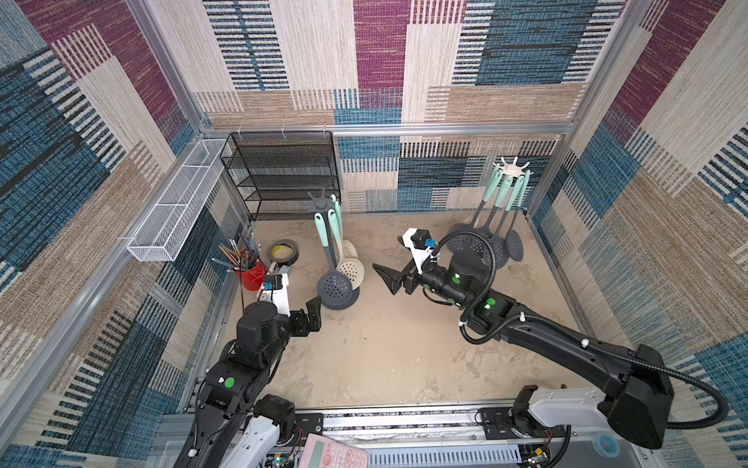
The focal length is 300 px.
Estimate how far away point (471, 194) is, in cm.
119.5
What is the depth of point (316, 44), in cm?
77.0
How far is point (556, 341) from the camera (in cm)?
47.6
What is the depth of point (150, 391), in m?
0.738
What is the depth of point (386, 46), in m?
0.781
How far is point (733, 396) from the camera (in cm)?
56.0
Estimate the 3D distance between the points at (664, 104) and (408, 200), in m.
0.769
